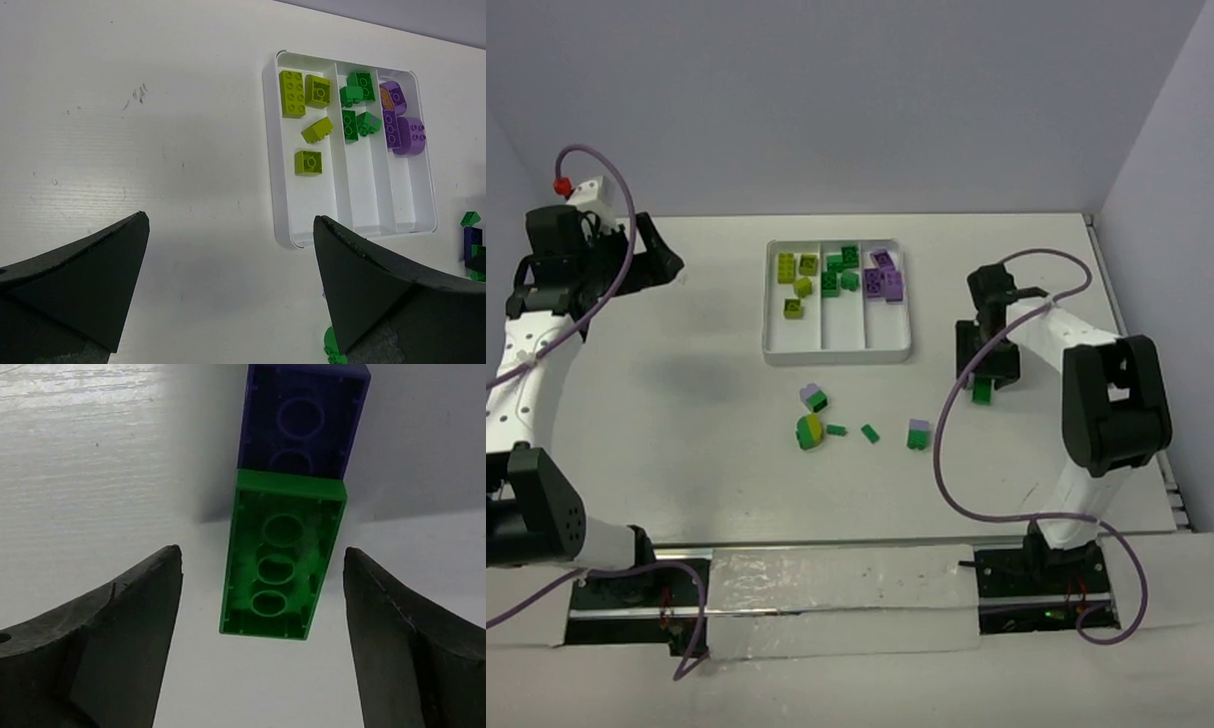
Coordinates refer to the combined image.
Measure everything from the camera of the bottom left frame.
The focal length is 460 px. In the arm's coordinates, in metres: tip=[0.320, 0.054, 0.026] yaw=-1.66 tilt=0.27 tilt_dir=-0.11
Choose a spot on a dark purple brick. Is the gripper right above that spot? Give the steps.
Dark purple brick: at (305, 414)
Spot straight below the gripper: (261, 557)
Error right in the picture ≈ 0.014 m
Error up in the picture ≈ 0.048 m
Picture right, in the arm's axes = (cos(yaw), sin(yaw)) = (cos(-1.66), sin(-1.66)) = (-0.089, -0.996)
Picture up, in the arm's axes = (-sin(yaw), cos(yaw)) = (0.996, -0.089)
Move = error right × picture right + error up × picture up = 0.014 × (-0.089, -0.996) + 0.048 × (0.996, -0.089) = (0.047, -0.018) m
New position = tip + move = (0.320, 0.054) + (0.047, -0.018) = (0.367, 0.036) m
Distance to move = √(0.047² + (-0.018)²) = 0.050 m
Lined up (within 0.02 m)? 0.050 ≥ 0.02, so no
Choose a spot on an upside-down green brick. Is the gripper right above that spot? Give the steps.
Upside-down green brick: at (280, 562)
Spot straight below the gripper: (261, 557)
Error right in the picture ≈ 0.006 m
Error up in the picture ≈ -0.001 m
Picture right, in the arm's axes = (cos(yaw), sin(yaw)) = (cos(-1.66), sin(-1.66)) = (-0.089, -0.996)
Picture up, in the arm's axes = (-sin(yaw), cos(yaw)) = (0.996, -0.089)
Move = error right × picture right + error up × picture up = 0.006 × (-0.089, -0.996) + (-0.001) × (0.996, -0.089) = (-0.002, -0.006) m
New position = tip + move = (0.320, 0.054) + (-0.002, -0.006) = (0.318, 0.048) m
Distance to move = √((-0.002)² + (-0.006)²) = 0.006 m
Lined up (within 0.02 m)? 0.006 < 0.02, so yes
